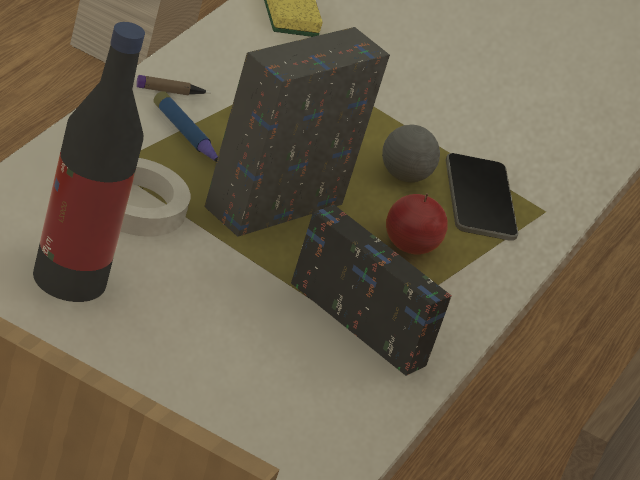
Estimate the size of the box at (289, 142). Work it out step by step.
Actual size ≈ 22.3 cm
Edge pixels: (262, 228), (324, 34)
Size in the image = √((324 - 262)² + (228 - 34)²) = 204 px
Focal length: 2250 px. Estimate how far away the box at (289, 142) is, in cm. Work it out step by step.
Depth = focal length × actual size / size in the image = 2250 × 22.3 / 204 = 246.0 cm
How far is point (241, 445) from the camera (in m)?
2.162
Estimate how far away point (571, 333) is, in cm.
357.3
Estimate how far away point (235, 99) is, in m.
2.386
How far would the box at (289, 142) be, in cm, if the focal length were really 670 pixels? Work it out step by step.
Depth = focal length × actual size / size in the image = 670 × 22.3 / 204 = 73.2 cm
